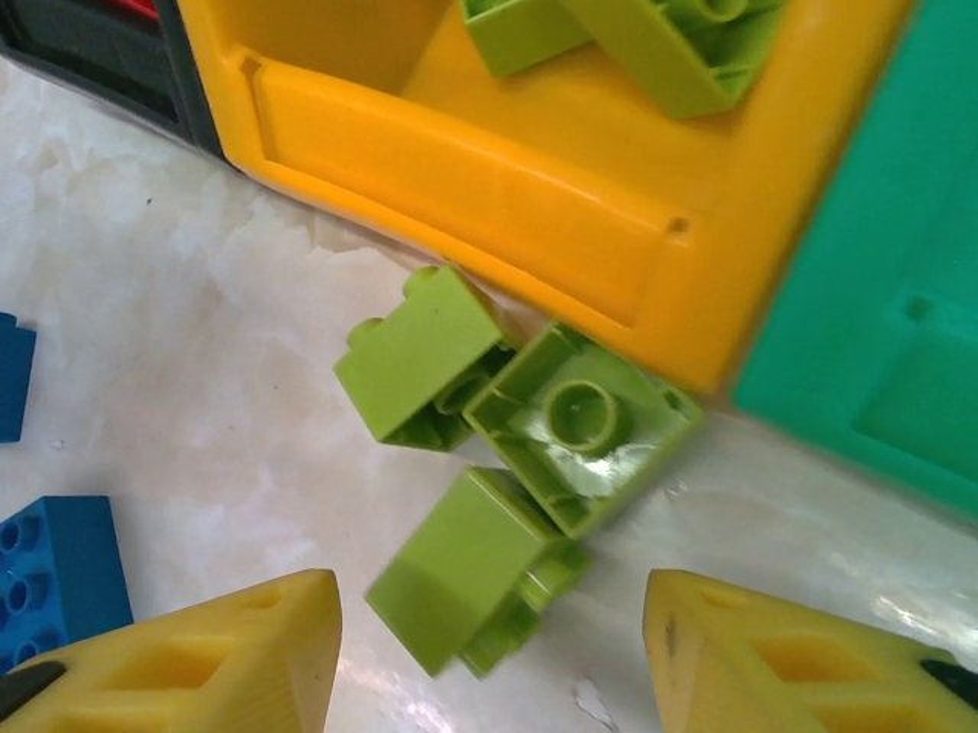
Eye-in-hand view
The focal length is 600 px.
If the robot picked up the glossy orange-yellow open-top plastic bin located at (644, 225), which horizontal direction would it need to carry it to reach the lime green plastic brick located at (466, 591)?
left
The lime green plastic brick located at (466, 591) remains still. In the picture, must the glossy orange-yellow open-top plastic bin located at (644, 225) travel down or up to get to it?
down
